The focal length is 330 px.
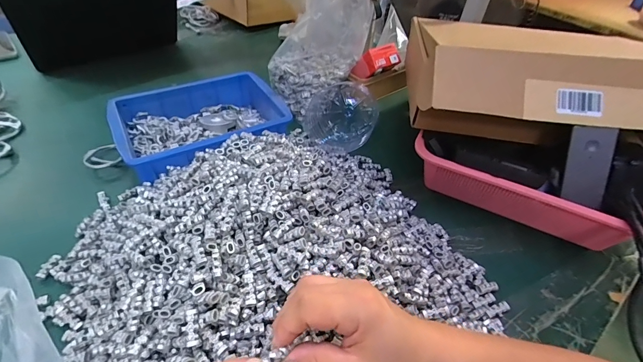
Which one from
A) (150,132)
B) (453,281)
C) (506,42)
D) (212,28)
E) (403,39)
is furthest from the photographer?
(212,28)

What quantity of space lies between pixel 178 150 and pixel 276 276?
0.809 ft

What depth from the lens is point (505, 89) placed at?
384 mm

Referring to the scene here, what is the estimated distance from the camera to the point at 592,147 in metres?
0.383

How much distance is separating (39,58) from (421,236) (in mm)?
790

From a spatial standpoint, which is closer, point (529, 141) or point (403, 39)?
point (529, 141)

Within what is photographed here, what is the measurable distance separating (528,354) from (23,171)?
2.254 ft

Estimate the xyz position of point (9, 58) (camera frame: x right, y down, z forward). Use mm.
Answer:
(-676, -264, 722)

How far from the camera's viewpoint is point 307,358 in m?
0.223

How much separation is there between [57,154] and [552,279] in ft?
2.448

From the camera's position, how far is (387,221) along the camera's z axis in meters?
0.379

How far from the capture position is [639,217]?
0.346 metres

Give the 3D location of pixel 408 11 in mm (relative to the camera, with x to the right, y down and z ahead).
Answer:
(486, -946, 1854)

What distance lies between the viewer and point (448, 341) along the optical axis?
23.9 centimetres

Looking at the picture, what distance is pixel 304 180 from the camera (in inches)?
14.96

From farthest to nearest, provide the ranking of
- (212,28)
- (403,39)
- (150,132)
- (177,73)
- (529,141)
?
(212,28) > (177,73) > (403,39) > (150,132) > (529,141)

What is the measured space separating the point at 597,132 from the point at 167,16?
829 millimetres

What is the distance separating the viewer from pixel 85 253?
379 millimetres

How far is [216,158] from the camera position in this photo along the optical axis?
417 mm

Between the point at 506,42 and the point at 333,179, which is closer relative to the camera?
the point at 333,179

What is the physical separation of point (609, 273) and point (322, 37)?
0.588 meters

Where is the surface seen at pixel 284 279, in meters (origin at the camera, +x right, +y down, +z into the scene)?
(-0.036, 0.095, 0.315)

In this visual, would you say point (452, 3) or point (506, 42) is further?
point (452, 3)
